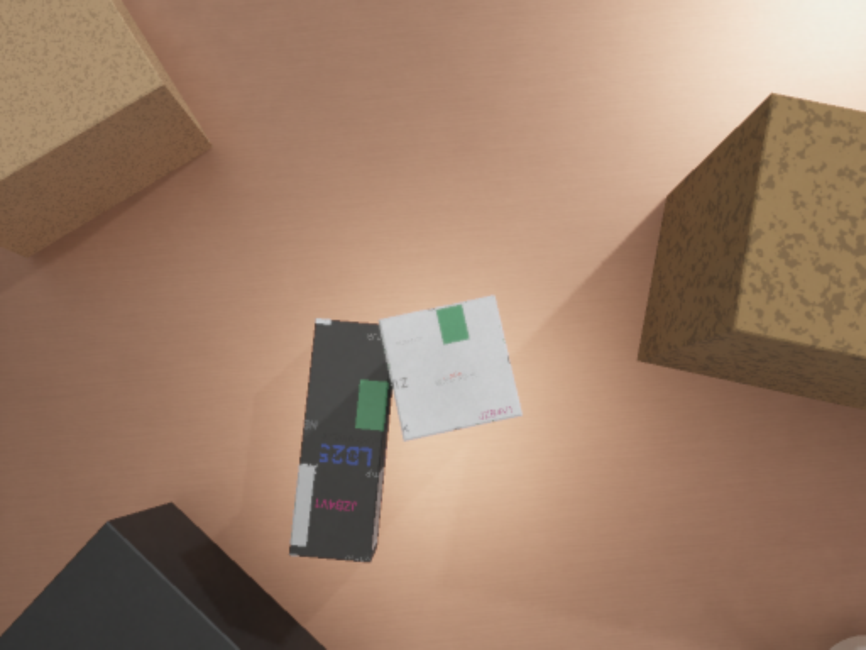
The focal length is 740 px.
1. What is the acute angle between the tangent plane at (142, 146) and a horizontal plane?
Approx. 90 deg.
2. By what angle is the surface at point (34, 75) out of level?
Approx. 0 deg.
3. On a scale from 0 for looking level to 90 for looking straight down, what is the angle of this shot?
Approx. 82 deg.
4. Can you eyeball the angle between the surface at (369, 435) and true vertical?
Approx. 90 deg.
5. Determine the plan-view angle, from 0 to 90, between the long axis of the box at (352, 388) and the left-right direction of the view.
Approx. 85 deg.
